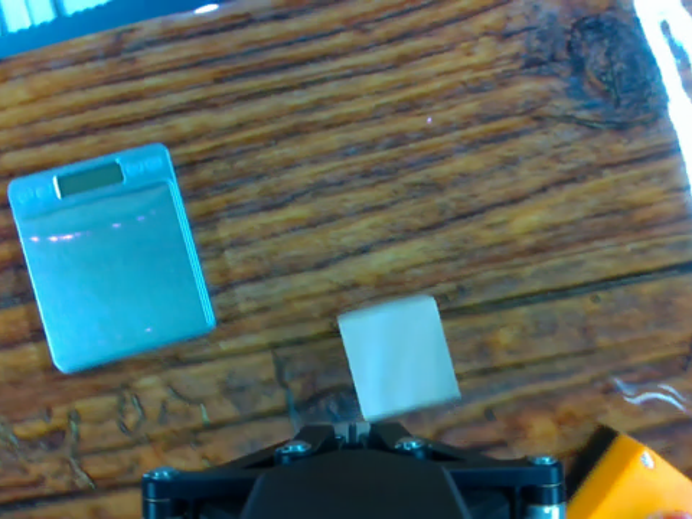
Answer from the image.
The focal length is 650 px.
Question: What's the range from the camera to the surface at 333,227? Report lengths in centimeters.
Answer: The surface at 333,227 sits about 44.0 centimeters away.

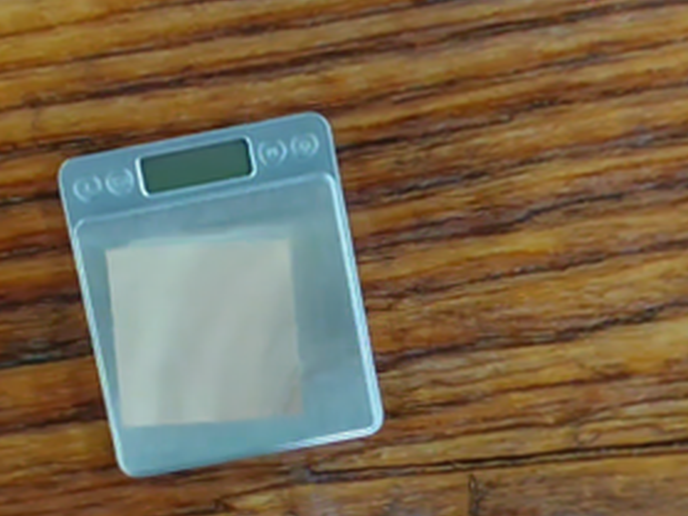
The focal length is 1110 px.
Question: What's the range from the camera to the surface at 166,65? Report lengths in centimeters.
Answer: The surface at 166,65 sits about 42.9 centimeters away.

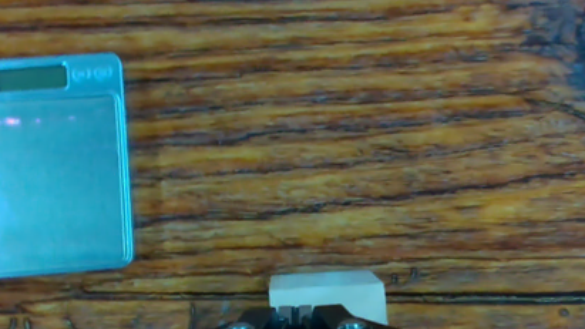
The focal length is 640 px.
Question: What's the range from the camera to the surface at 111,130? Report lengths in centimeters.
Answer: The surface at 111,130 sits about 37.8 centimeters away.

